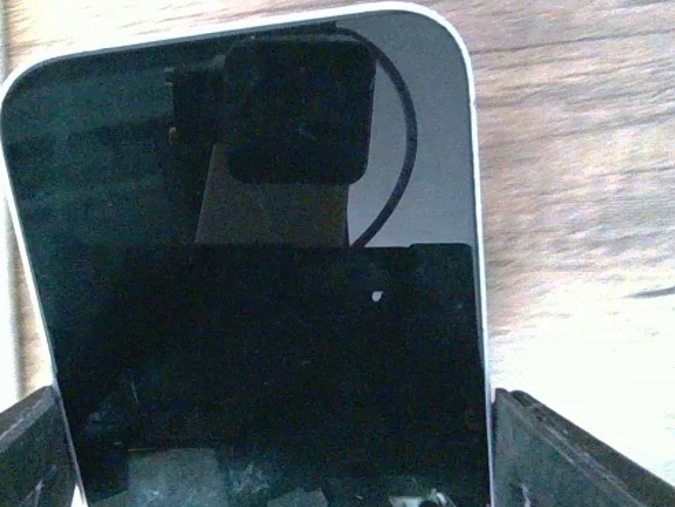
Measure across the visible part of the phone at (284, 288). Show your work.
Actual span ≈ 6.9 cm
Edge pixels: (38, 304), (481, 276)
Span in the image = √((481 - 38)² + (304 - 276)²) = 444 px
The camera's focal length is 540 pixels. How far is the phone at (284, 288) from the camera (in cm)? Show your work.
Depth = focal length × actual span / span in the image = 540 × 6.9 / 444 = 8.4 cm
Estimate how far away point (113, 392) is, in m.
0.088
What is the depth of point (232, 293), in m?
0.083
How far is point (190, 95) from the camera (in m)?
0.078
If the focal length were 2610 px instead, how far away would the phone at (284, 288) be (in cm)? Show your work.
Depth = focal length × actual span / span in the image = 2610 × 6.9 / 444 = 40.6 cm
